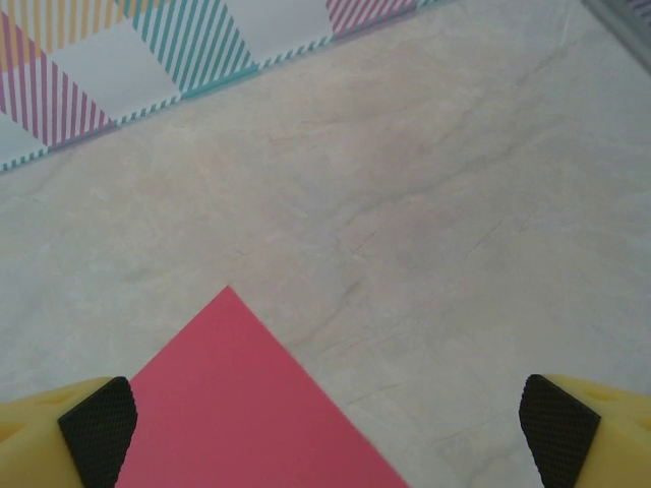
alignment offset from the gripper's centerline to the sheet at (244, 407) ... left 5.1 cm / down 13.2 cm
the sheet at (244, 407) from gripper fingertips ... 18.2 cm
